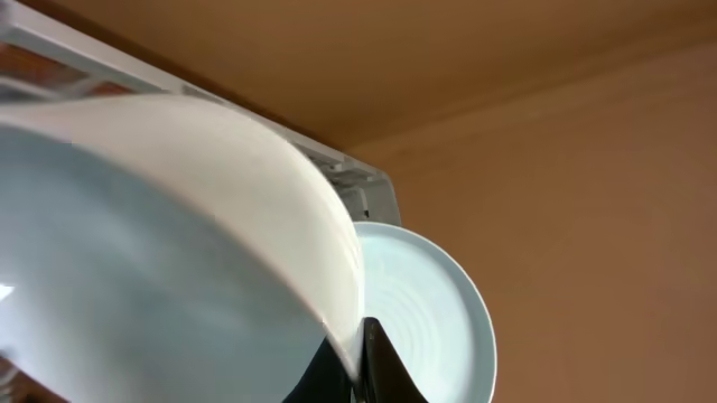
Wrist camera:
* **straight-line distance the pale blue plate located at x=431, y=302 to pixel x=469, y=371:** 2.1 inches
* **larger camera distance pixel x=24, y=355 or the pale blue plate located at x=431, y=302:** The pale blue plate located at x=431, y=302
* **pixel x=341, y=82 observed depth:** 13.6 inches
